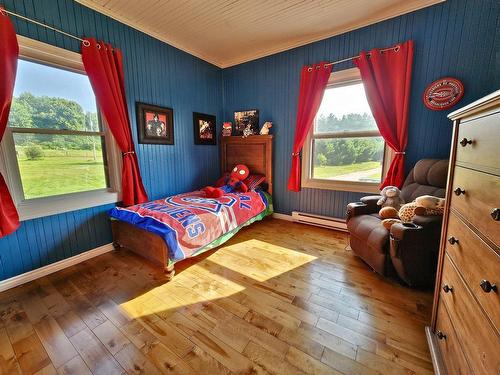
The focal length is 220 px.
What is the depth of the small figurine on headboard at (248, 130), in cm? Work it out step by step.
Endpoints: (248, 121), (248, 136)
True size ≈ 24.6 cm
Apparent size = 136 - 121 = 15 px
Distance = focal length × true size / apparent size = 220 × 24.6 / 15 = 360.8 cm
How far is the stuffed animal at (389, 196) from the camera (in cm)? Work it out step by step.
Endpoints: (377, 201), (402, 201)
True size ≈ 25.6 cm
Apparent size = 402 - 377 = 25 px
Distance = focal length × true size / apparent size = 220 × 25.6 / 25 = 225.3 cm
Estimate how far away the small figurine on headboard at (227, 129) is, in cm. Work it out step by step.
Endpoints: (227, 121), (227, 136)
True size ≈ 25.3 cm
Apparent size = 136 - 121 = 15 px
Distance = focal length × true size / apparent size = 220 × 25.3 / 15 = 371.1 cm
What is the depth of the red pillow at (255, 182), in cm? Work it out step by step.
Endpoints: (247, 187), (264, 176)
True size ≈ 32.1 cm
Apparent size = √((264 - 247)² + (187 - 176)²) = 20 px
Distance = focal length × true size / apparent size = 220 × 32.1 / 20 = 353.1 cm
